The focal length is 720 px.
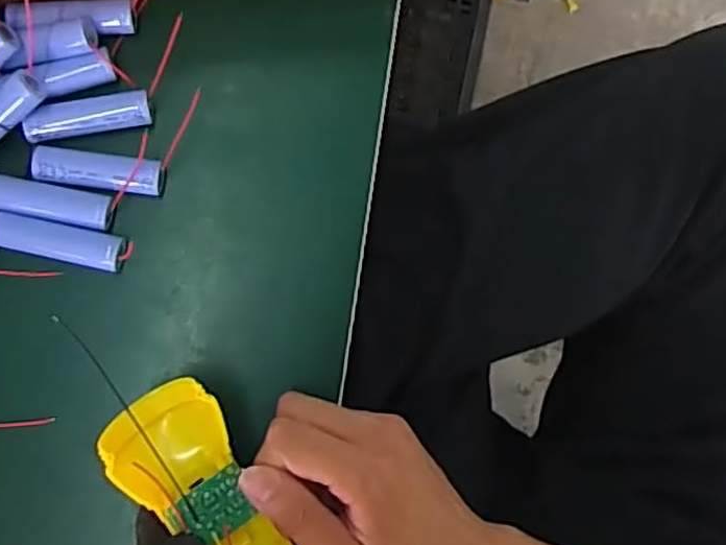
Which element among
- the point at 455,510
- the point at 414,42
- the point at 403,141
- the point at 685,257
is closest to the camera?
the point at 455,510

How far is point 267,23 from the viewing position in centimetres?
38.2

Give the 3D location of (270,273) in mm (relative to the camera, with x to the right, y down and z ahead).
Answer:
(-54, 0, 413)

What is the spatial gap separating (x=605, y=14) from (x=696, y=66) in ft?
2.783

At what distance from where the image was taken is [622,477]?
0.526m

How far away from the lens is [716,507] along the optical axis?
19.84 inches

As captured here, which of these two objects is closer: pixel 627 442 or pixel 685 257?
pixel 685 257

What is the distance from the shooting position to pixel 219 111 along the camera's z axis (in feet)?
1.276

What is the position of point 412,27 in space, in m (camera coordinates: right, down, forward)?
(0.070, -0.356, 1.040)

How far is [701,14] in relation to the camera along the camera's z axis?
123.7 cm

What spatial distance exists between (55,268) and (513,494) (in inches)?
13.45

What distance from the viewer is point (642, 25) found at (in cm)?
122.7

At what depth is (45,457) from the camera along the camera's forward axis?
353mm

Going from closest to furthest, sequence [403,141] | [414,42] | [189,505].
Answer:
[189,505] → [403,141] → [414,42]

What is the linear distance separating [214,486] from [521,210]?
0.250 meters

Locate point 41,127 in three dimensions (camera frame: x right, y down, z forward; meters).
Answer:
(-0.167, -0.075, 0.353)

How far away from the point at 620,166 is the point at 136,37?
11.58 inches

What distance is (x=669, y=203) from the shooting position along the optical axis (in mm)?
453

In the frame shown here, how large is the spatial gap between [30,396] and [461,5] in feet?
2.887

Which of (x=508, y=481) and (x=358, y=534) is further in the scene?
(x=508, y=481)

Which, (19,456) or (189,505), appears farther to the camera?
(19,456)

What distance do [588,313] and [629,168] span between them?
0.311 feet

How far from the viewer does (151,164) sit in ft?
1.188
